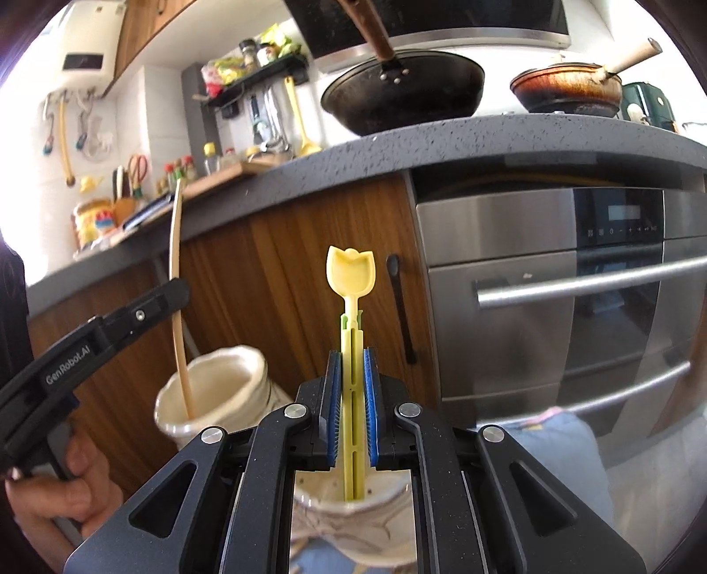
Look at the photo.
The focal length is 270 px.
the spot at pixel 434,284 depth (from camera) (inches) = 12.5
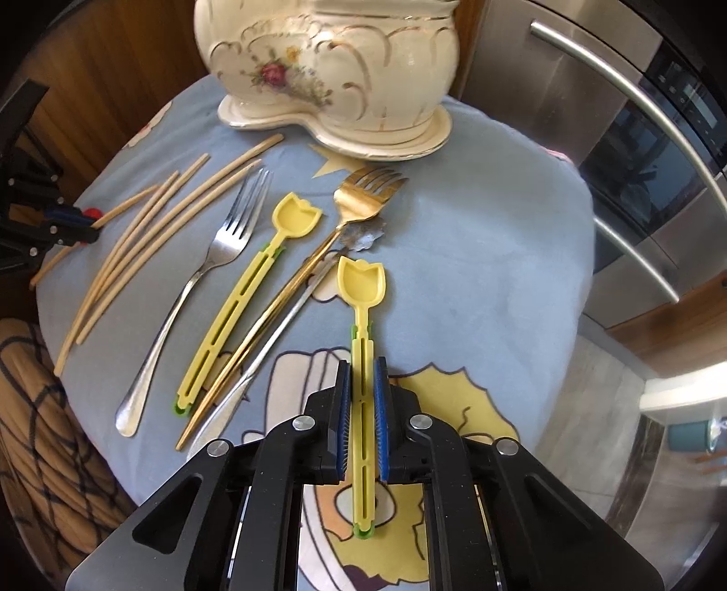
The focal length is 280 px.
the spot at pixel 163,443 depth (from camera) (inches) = 4.3
